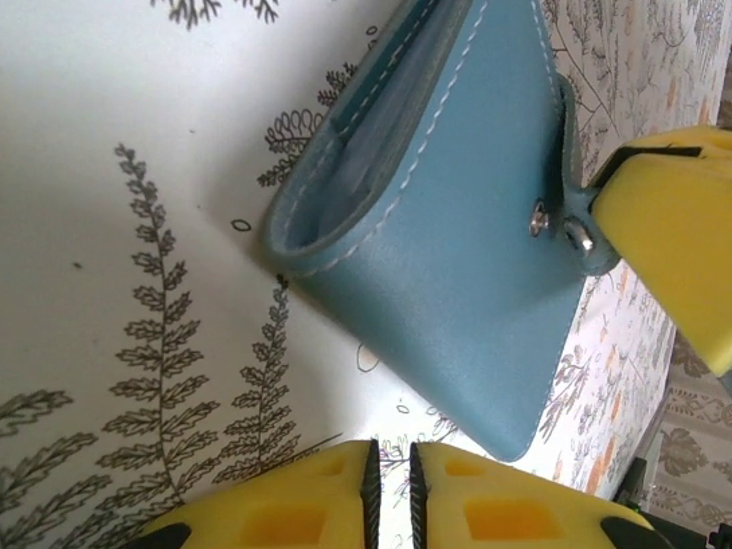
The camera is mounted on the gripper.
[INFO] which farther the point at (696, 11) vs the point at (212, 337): The point at (696, 11)
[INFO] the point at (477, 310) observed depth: 9.7 cm
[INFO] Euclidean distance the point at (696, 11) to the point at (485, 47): 34.6 cm
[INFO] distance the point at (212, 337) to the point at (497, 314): 5.9 cm
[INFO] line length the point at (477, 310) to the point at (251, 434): 4.5 cm
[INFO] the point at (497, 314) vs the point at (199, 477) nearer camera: The point at (199, 477)
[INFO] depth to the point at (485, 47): 7.9 cm
